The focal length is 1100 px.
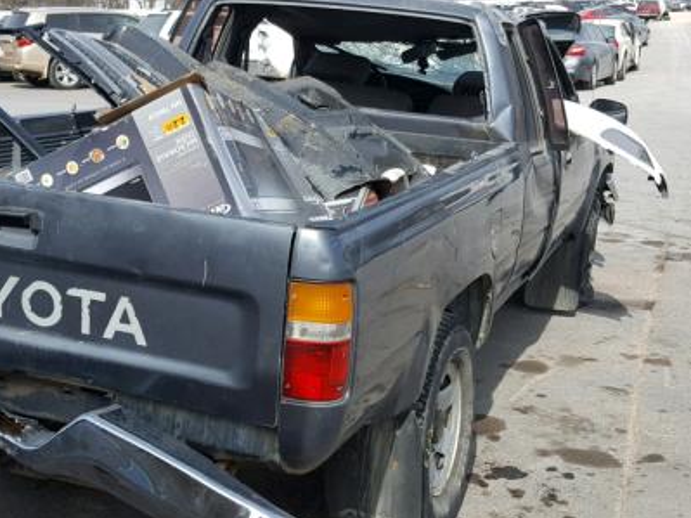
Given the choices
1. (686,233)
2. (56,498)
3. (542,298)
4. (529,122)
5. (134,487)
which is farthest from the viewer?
(686,233)

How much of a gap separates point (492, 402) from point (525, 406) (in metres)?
0.16

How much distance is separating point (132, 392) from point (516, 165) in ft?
7.35

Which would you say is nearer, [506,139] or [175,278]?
[175,278]

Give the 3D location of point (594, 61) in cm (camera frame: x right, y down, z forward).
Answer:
(558, -443, 2486)

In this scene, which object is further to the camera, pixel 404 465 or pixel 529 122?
pixel 529 122

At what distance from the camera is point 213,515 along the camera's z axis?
2.60 m

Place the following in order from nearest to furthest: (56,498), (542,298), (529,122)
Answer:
(56,498), (529,122), (542,298)

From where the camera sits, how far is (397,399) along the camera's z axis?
130 inches

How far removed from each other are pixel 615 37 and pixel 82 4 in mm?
36004

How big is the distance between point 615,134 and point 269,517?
392cm

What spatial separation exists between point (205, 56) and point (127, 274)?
2.95m

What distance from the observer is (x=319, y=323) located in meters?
2.77

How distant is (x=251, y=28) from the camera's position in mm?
5813

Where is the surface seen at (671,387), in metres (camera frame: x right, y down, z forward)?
(1.71, 0.67, 5.88)

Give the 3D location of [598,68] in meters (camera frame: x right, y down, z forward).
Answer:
(5.91, -4.46, 25.98)

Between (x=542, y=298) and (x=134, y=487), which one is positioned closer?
(x=134, y=487)

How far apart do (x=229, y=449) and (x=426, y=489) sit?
3.28 ft

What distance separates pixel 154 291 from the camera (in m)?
2.88

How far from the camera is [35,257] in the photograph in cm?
297

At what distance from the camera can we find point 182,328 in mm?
2874

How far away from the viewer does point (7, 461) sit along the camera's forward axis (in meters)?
3.12

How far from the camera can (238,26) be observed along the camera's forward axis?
5.75 metres
